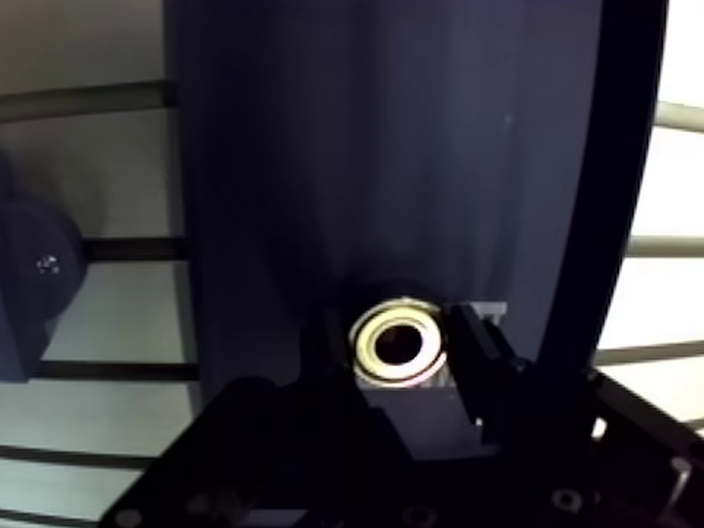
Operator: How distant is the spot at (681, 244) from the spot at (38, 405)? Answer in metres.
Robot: 0.266 metres
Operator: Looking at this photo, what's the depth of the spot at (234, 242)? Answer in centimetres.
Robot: 16.7 centimetres
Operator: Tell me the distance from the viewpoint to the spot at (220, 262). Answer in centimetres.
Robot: 17.0 centimetres
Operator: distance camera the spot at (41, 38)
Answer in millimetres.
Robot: 137 millimetres
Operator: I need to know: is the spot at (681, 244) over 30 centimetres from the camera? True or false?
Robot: false
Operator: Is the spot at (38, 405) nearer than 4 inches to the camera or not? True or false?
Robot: false
